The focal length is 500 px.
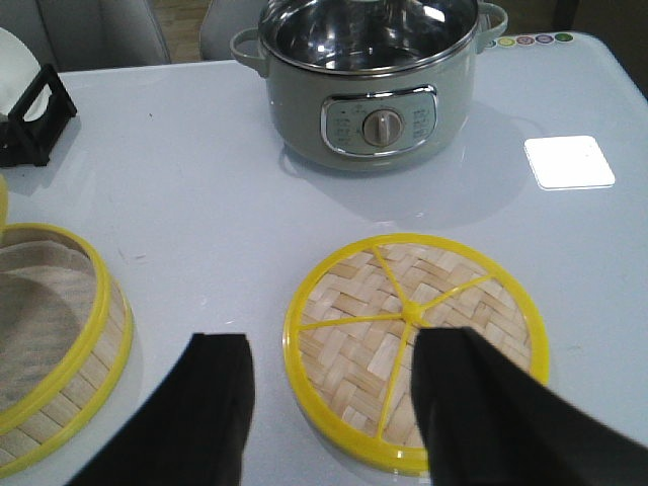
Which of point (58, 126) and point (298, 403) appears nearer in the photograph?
point (298, 403)

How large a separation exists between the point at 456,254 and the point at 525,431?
1.359 feet

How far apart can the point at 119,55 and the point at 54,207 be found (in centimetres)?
38.2

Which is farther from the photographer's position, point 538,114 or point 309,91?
point 538,114

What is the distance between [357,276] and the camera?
45.9 centimetres

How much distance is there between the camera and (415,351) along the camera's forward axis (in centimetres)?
10.4

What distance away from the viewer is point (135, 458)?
70mm

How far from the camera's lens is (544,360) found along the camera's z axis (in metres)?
0.401

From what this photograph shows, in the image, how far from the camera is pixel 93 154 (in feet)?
2.165

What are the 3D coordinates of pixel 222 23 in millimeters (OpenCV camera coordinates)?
(-163, -344, 832)

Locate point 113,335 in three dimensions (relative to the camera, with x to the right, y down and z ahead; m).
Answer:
(-0.177, 0.090, 0.431)

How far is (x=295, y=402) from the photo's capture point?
0.414 m

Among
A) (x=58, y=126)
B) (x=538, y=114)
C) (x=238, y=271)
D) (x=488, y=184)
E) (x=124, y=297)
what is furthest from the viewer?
(x=58, y=126)

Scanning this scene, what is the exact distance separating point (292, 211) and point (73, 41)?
2.029 ft

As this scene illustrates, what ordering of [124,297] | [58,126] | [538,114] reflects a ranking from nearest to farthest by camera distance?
[124,297]
[538,114]
[58,126]

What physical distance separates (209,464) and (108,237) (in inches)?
21.06

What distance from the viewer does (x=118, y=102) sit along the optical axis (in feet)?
2.424

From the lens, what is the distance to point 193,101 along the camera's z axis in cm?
72.6

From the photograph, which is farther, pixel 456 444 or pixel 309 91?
pixel 309 91

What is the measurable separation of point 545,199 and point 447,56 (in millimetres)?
190

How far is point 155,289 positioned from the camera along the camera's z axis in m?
0.504

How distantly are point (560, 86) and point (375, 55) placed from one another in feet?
0.877

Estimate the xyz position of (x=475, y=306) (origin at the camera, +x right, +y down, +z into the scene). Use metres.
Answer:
(0.132, 0.064, 0.426)
